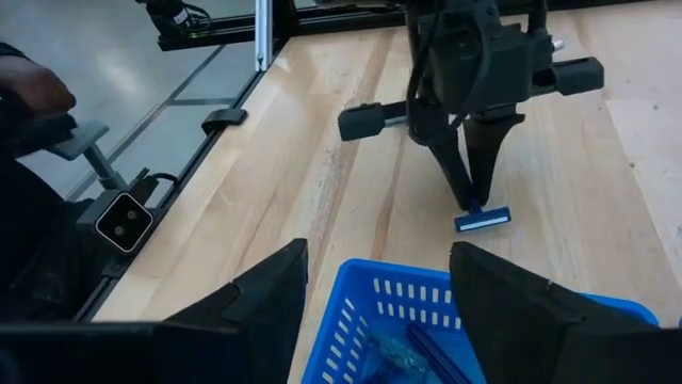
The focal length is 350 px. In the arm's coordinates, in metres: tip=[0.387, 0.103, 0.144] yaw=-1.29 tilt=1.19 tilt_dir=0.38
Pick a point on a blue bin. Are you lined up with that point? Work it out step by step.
Blue bin: at (387, 294)
Going straight down, the gripper lands: below the picture
Error right in the picture ~ -0.006 m
Error up in the picture ~ 0.047 m
Picture right, in the arm's axes = (cos(yaw), sin(yaw)) = (cos(-1.29), sin(-1.29)) = (0.277, -0.961)
Picture up, in the arm's axes = (-sin(yaw), cos(yaw)) = (0.961, 0.277)
Move = error right * picture right + error up * picture up = -0.006 * (0.277, -0.961) + 0.047 * (0.961, 0.277) = (0.044, 0.019) m
Target = tip + move = (0.387, 0.103) + (0.044, 0.019) = (0.431, 0.122) m
Length of the move = sqrt(0.044**2 + 0.019**2) = 0.048 m
Lined up (within 0.02 m)? 0.048 >= 0.02, so no
